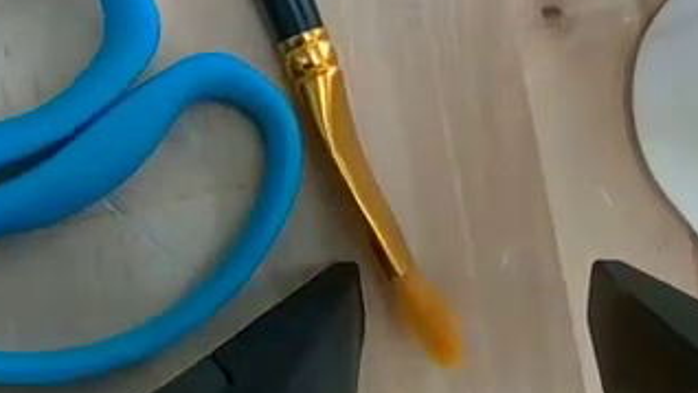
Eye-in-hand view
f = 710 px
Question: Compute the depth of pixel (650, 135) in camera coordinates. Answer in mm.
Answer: 130

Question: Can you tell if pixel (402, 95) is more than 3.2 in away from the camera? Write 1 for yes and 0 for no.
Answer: 1

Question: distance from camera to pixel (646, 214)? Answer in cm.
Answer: 13.3

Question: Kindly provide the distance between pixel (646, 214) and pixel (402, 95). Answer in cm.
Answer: 5.6

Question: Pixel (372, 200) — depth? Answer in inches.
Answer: 4.3

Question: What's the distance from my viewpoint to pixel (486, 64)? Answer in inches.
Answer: 4.8

